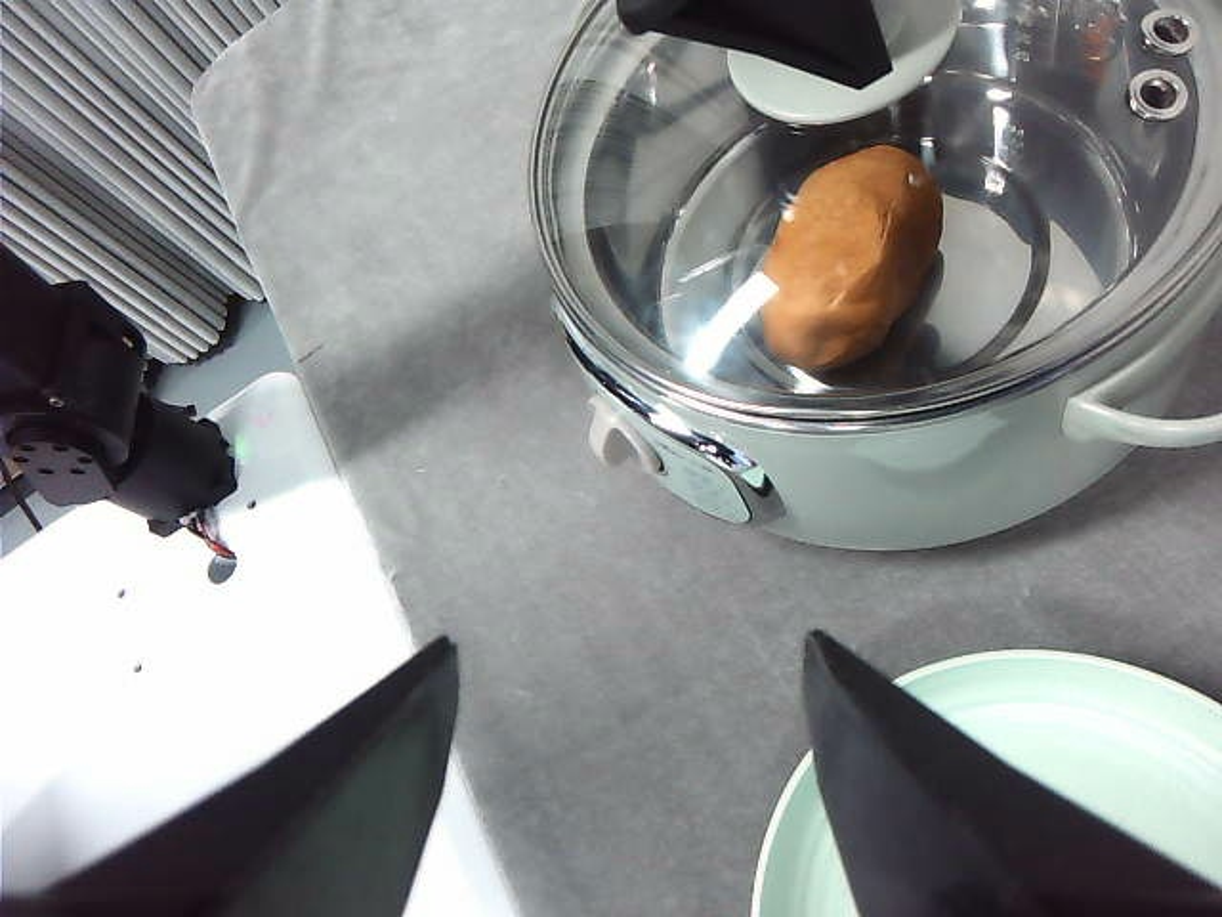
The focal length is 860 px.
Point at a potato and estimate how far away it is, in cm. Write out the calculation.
Position in the image: (854, 247)
Endpoints: (801, 367), (897, 150)
Size in the image = sqrt((897 - 801)**2 + (367 - 150)**2) = 237 px
Real size ~ 8.8 cm
Depth = focal length * real size / size in the image = 860 * 8.8 / 237 = 31.9 cm
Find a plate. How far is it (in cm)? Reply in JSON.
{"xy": [1110, 734], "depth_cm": 30.9}
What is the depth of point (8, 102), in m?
1.212
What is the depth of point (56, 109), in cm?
125.1
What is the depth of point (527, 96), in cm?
55.2
